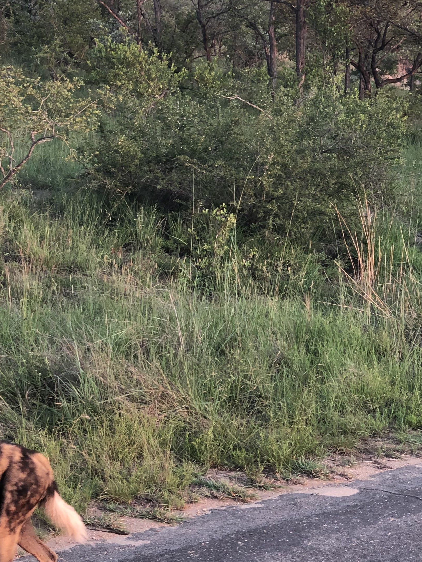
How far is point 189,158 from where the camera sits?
1033 cm

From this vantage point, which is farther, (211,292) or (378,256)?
(378,256)

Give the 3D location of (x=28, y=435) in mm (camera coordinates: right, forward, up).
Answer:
(-1081, 4987, -922)

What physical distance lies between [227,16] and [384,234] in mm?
13653

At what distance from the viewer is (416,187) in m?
13.8

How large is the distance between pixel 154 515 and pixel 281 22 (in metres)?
20.4

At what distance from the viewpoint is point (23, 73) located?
17.1m

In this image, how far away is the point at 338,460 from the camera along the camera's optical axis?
5.49 metres

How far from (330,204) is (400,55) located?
46.3 ft

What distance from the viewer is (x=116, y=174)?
10678 mm

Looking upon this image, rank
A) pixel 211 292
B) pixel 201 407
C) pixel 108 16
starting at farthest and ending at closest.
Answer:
pixel 108 16 → pixel 211 292 → pixel 201 407

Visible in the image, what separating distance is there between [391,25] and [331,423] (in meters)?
15.4

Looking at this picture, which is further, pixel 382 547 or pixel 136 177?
pixel 136 177

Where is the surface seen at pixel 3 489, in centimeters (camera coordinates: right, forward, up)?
(-77, 311, -78)

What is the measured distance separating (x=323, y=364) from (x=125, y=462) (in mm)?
2150

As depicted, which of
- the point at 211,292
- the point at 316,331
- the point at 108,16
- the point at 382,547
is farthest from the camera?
the point at 108,16

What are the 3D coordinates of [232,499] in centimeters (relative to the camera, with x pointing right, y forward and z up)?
(12, 479, -123)

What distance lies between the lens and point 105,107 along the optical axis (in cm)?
1295

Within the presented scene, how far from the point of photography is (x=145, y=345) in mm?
6391

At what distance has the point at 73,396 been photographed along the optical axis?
5.58 meters

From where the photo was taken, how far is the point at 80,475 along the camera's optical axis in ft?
15.5

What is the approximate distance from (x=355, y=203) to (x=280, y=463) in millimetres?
6113

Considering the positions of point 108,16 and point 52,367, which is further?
point 108,16
